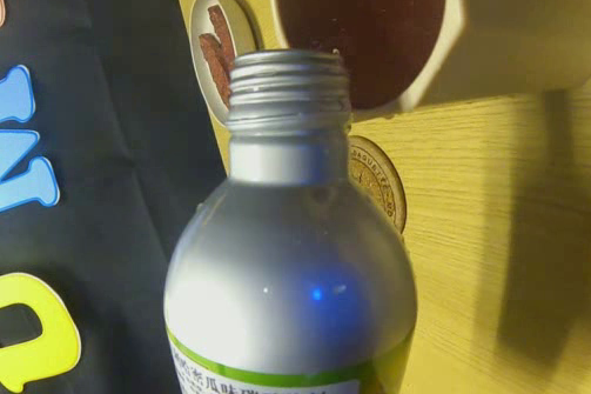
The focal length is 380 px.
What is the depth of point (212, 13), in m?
0.367
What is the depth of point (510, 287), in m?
0.193
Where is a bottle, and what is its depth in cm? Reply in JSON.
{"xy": [289, 300], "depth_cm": 7.3}
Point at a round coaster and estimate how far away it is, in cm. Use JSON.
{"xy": [373, 171], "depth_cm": 25.9}
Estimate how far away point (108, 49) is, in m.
0.584
